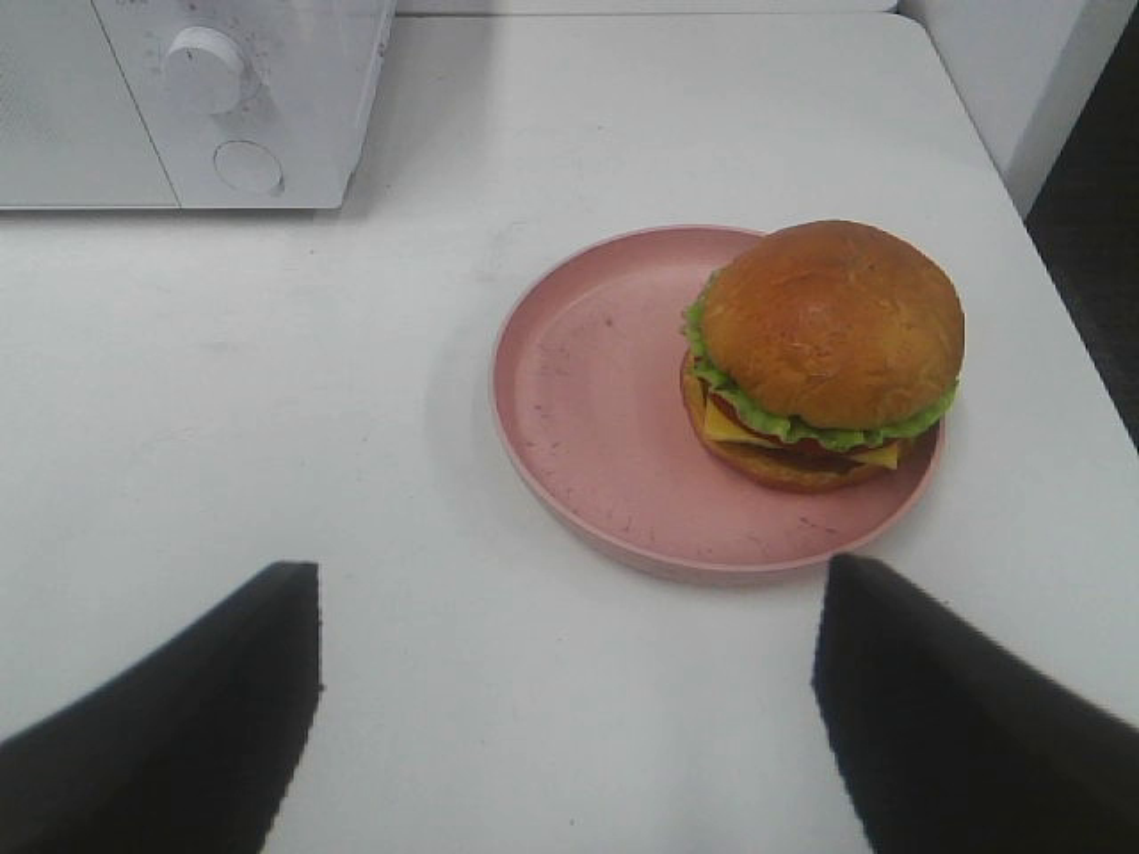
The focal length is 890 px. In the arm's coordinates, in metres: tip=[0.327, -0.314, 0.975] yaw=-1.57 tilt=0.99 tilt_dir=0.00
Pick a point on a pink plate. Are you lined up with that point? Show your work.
Pink plate: at (588, 401)
Going straight down, the gripper lands: below the image
Error right in the image ~ 0.016 m
Error up in the image ~ 0.204 m
Image right, in the arm's axes = (cos(yaw), sin(yaw)) = (cos(-1.57), sin(-1.57)) = (0.001, -1.000)
Image up, in the arm's axes = (-sin(yaw), cos(yaw)) = (1.000, 0.001)
Move = error right * image right + error up * image up = 0.016 * (0.001, -1.000) + 0.204 * (1.000, 0.001) = (0.204, -0.016) m
New position = tip + move = (0.327, -0.314) + (0.204, -0.016) = (0.531, -0.330) m
Distance to move = sqrt(0.204**2 + (-0.016)**2) = 0.205 m
Lined up (within 0.02 m)? 0.205 >= 0.02, so no
